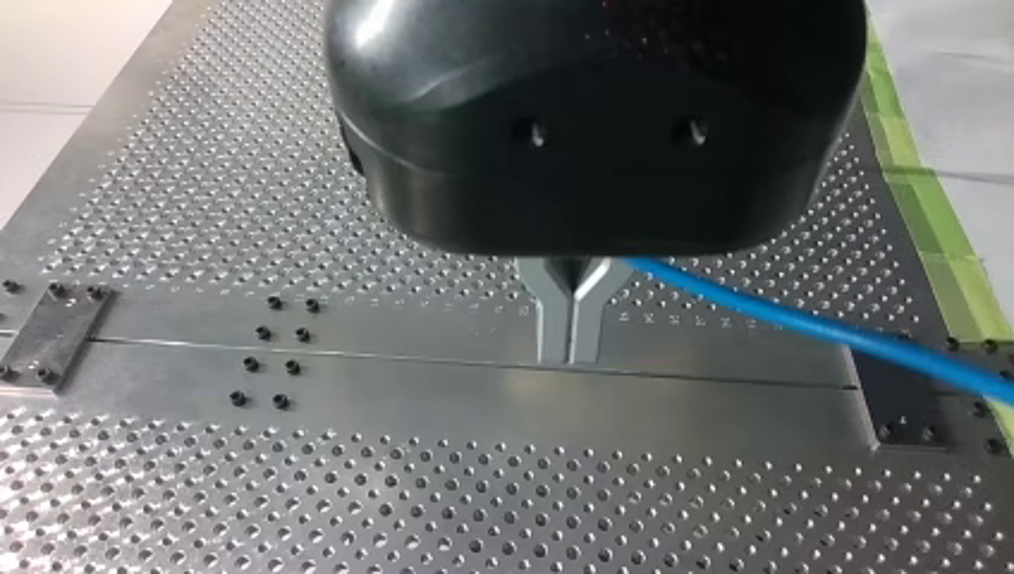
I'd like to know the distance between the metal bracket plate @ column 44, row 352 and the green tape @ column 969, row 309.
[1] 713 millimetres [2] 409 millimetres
1
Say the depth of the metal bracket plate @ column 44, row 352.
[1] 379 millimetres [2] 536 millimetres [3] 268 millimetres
2
